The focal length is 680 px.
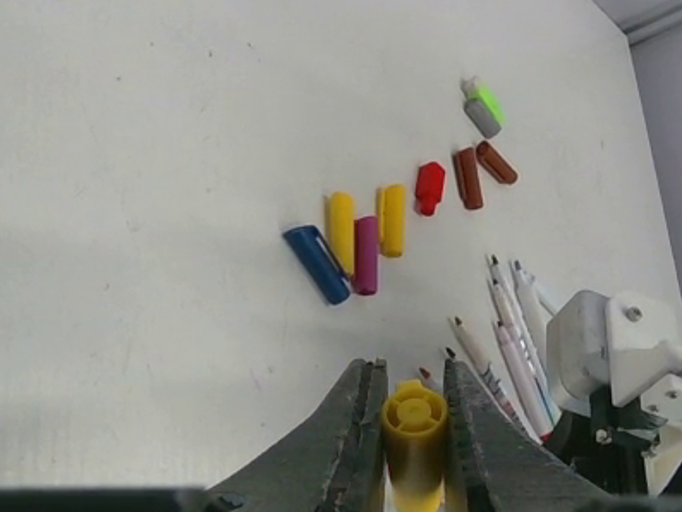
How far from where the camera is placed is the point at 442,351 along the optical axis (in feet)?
1.253

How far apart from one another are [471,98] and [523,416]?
0.225 metres

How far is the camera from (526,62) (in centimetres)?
58.1

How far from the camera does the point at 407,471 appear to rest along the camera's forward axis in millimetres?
122

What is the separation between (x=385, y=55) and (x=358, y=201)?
0.369ft

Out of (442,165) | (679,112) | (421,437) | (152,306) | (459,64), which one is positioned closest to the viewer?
(421,437)

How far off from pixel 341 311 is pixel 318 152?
0.275 feet

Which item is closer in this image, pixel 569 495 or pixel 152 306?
pixel 569 495

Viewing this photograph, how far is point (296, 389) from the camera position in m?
0.299

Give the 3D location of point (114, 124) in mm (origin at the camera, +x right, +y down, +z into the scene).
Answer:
(-86, -50, 271)

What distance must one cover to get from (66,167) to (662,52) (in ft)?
2.678

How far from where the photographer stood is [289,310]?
12.18 inches

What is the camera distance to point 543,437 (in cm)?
42.4

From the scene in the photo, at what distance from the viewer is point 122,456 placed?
0.776 ft

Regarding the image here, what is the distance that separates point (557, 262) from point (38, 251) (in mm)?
394

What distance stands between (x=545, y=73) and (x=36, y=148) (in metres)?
0.483

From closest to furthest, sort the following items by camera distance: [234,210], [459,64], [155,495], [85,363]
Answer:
[155,495] → [85,363] → [234,210] → [459,64]

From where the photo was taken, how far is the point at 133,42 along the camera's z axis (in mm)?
289

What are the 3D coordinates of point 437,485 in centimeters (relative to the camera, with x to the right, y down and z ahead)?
(1.9, 4.4, 12.7)

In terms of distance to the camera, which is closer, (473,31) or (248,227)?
(248,227)

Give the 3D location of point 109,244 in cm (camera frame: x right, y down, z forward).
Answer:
(-8.4, -0.4, 25.6)

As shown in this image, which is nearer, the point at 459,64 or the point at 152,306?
the point at 152,306

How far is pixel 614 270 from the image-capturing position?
608 millimetres
